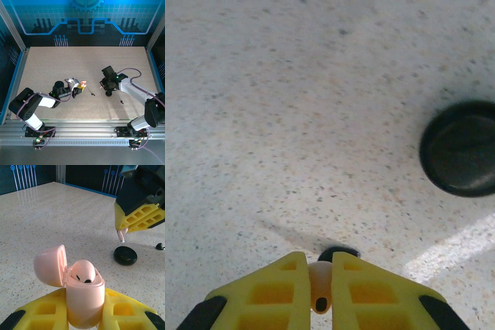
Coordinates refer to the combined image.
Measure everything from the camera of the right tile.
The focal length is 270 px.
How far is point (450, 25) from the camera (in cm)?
13.0
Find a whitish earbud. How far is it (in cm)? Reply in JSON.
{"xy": [320, 291], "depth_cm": 8.4}
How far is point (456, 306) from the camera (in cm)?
17.8
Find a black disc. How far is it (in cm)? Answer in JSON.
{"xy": [475, 148], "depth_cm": 12.5}
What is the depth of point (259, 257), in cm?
24.7
